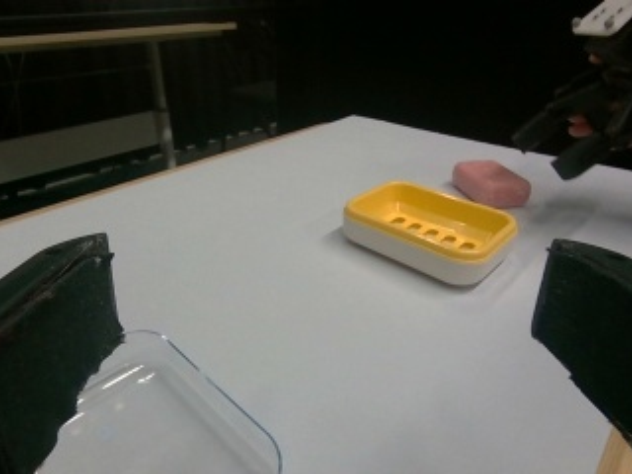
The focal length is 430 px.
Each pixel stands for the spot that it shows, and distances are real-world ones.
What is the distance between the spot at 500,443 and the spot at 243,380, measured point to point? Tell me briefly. Roughly 14.2 centimeters.
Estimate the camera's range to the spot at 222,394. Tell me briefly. About 23.0 centimeters.
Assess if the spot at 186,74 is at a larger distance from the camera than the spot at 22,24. yes
